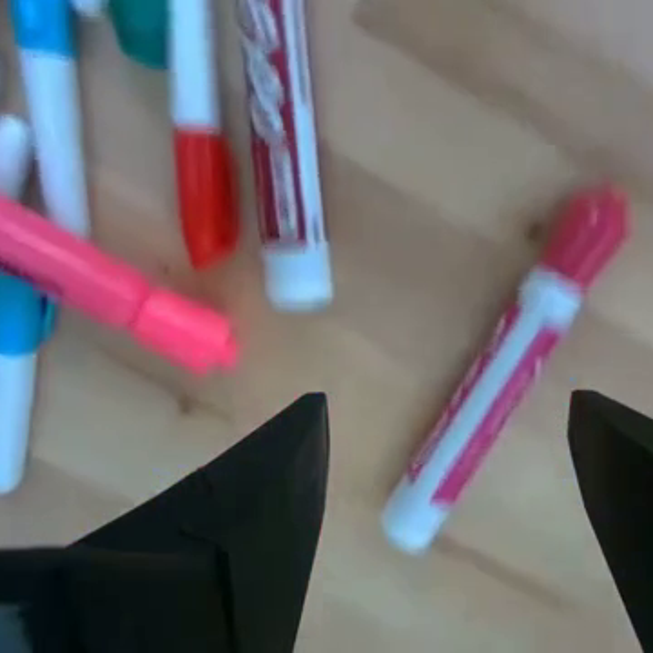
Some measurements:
1. Planning a pinch grasp on the pink dry-erase marker at (584, 243): how wide is it?
16 millimeters
2. What size is the pink dry-erase marker at (584, 243) along its longest edge?
123 millimeters
3. camera to the pink dry-erase marker at (584, 243) distance pls
156 millimeters
